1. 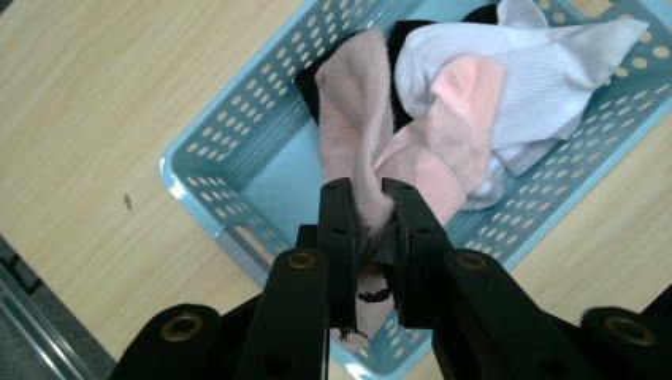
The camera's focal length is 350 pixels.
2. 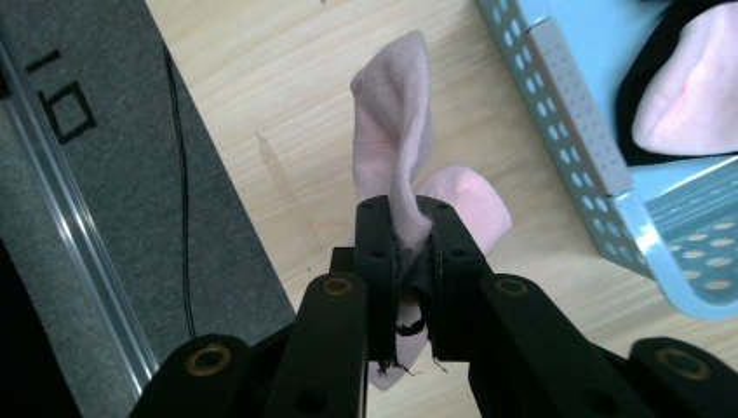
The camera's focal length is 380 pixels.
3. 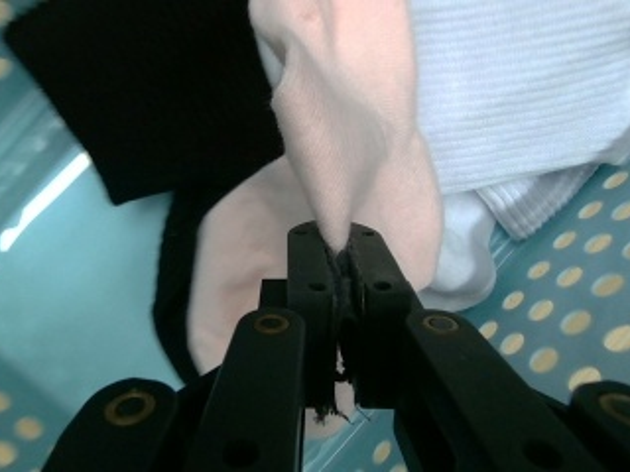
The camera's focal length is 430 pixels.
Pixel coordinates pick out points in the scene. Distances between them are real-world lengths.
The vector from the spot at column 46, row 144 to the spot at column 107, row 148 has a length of 4 cm.
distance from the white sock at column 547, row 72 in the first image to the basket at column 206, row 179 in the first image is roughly 27 cm
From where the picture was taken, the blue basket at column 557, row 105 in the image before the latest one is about 16 cm away.
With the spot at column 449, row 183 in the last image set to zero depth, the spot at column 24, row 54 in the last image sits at -3 cm.
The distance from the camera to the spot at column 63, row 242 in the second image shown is 93 cm.
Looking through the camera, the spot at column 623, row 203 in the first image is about 29 cm away.
